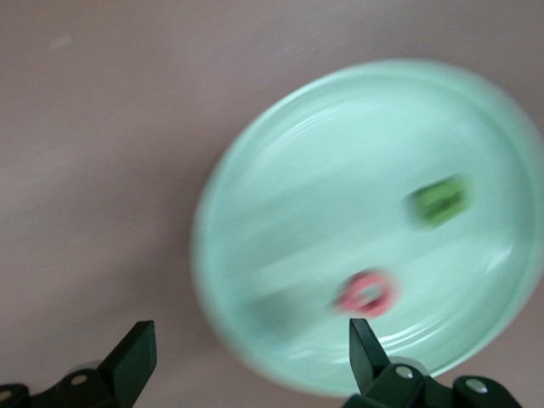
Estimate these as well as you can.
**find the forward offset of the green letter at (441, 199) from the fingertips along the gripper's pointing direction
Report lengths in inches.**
1.6 inches

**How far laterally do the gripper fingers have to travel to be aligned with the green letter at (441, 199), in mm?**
113 millimetres to the right

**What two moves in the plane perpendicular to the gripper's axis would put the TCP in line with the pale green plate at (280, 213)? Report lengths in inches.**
0.6 inches to the right / 2.0 inches up

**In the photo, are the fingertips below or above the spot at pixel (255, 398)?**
above

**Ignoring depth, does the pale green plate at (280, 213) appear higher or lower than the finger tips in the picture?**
higher

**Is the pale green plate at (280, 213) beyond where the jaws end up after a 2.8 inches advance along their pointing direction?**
no

